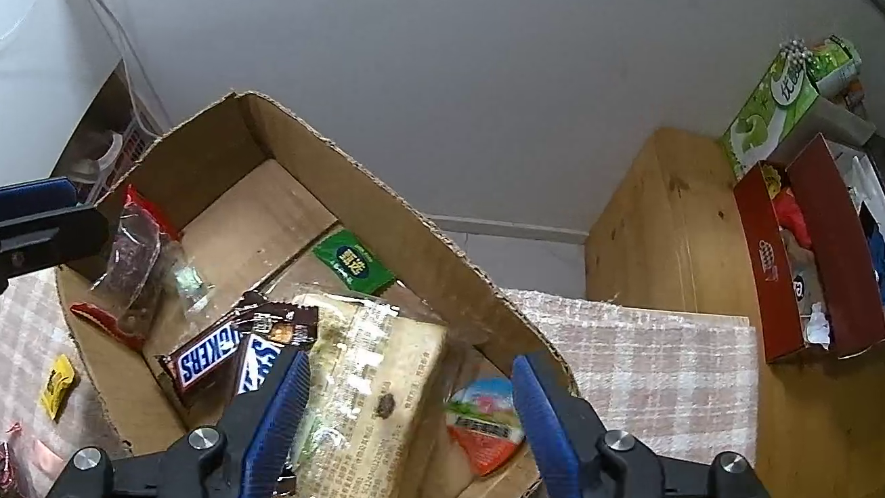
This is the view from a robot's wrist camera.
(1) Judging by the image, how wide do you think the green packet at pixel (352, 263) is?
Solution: Roughly 23 mm
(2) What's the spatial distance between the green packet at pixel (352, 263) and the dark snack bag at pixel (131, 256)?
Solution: Roughly 133 mm
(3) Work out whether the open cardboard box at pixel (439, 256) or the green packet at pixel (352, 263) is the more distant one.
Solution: The green packet
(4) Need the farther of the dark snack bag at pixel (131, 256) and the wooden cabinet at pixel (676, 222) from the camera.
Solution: The wooden cabinet
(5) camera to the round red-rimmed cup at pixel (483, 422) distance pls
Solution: Roughly 181 mm
